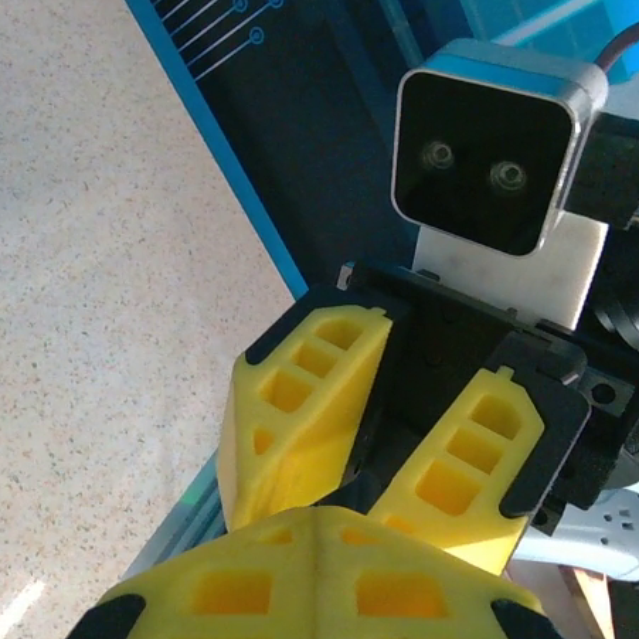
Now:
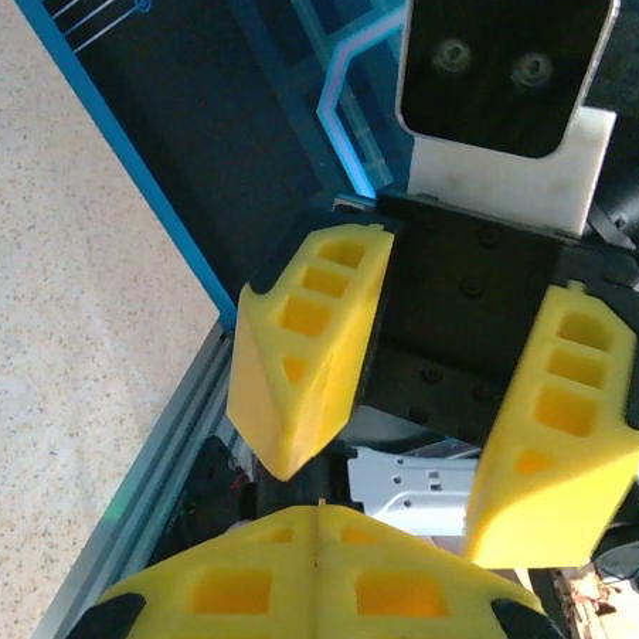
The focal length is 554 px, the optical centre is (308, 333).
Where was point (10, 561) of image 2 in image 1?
[97, 529]
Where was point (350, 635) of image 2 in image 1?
on the gripper
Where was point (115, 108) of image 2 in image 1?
[227, 130]
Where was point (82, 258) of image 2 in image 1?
[183, 269]
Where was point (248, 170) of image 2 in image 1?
[344, 190]
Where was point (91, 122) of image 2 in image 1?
[203, 144]
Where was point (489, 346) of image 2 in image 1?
hidden
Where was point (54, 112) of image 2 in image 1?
[171, 137]
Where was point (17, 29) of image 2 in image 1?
[146, 63]
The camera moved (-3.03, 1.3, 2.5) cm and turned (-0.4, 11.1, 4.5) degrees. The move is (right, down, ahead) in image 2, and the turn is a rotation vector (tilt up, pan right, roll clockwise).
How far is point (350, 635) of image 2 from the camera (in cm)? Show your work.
Same point in image 1: it moves with the camera, so can't triangulate
Depth by eye ≈ 5.6 cm
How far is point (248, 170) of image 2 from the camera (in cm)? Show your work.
Same point in image 1: (344, 190)
Lens distortion: small
Without the rotation = (344, 190) rotated by (0.4, -11.1, -4.5) degrees = (225, 187)
Parallax in x = 225 − 248 = -23 px
Pixels from centre = 225 − 308 = -83 px
Depth = (focal length × move right − pixels from centre × move ahead) / parallax = (554 × (-3.03) − (-83) × 2.5) / (-23) = (-1678.62 − (-207.5)) / (-23) = -1471.12 / (-23) = 64.0 cm
